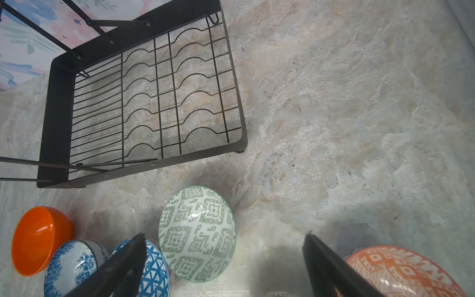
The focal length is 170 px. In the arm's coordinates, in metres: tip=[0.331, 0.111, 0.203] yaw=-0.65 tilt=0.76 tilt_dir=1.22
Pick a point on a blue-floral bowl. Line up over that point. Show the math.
Blue-floral bowl: pixel (80, 256)
Spot straight below the gripper: (254, 211)
Offset right in the image ≈ -0.335 m
Offset up in the image ≈ -0.081 m
Image right, in the arm's axes = (cos(yaw), sin(yaw)) = (cos(-0.65), sin(-0.65)) = (0.796, -0.605)
Image up, in the arm's axes = (-sin(yaw), cos(yaw)) = (0.605, 0.796)
Move = offset right * image right + offset up * image up = -0.335 * (0.796, -0.605) + (-0.081) * (0.605, 0.796) = (-0.316, 0.138) m
Target = tip + move = (0.331, 0.111) + (-0.316, 0.138) = (0.015, 0.249) m
Length of the move = sqrt((-0.316)^2 + 0.138^2) = 0.345 m
Already lined up (within 0.02 m)? 0.345 >= 0.02, so no
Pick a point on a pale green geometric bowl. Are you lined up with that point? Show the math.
Pale green geometric bowl: pixel (197, 227)
Spot straight below the gripper: (254, 211)
Offset right in the image ≈ -0.099 m
Offset up in the image ≈ -0.025 m
Image right, in the arm's axes = (cos(yaw), sin(yaw)) = (cos(-0.65), sin(-0.65)) = (0.796, -0.605)
Image up, in the arm's axes = (-sin(yaw), cos(yaw)) = (0.605, 0.796)
Move = offset right * image right + offset up * image up = -0.099 * (0.796, -0.605) + (-0.025) * (0.605, 0.796) = (-0.094, 0.040) m
Target = tip + move = (0.331, 0.111) + (-0.094, 0.040) = (0.237, 0.151) m
Length of the move = sqrt((-0.094)^2 + 0.040^2) = 0.102 m
Lined up (within 0.02 m)? 0.102 >= 0.02, so no
